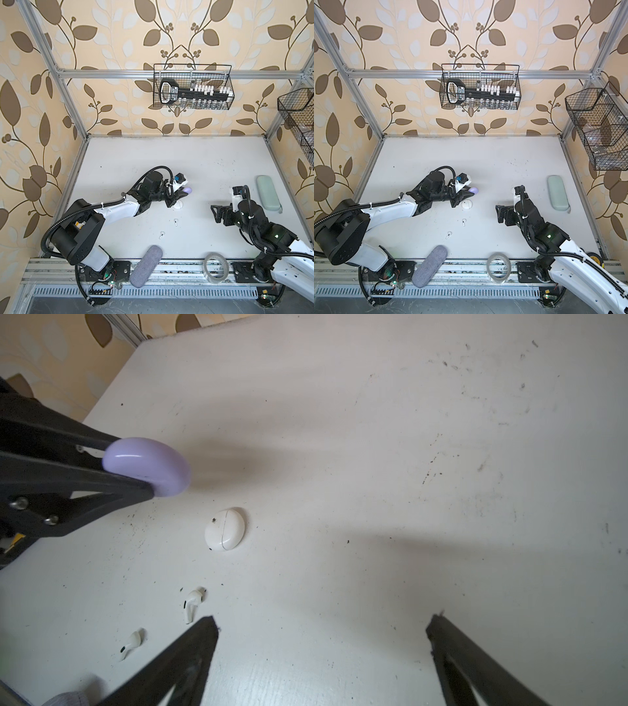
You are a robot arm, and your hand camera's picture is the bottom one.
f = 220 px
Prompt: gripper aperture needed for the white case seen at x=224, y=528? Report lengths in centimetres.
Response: 4.9 cm wide.

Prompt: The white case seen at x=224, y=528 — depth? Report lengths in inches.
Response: Close to 10.2 in.

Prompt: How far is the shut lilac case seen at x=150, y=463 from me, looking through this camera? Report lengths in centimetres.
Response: Around 14.0 cm.

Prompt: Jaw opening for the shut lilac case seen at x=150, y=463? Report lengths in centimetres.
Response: I'd put it at 2.7 cm.

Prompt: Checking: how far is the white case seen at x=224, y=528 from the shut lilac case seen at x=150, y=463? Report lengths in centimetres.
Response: Around 13.1 cm.

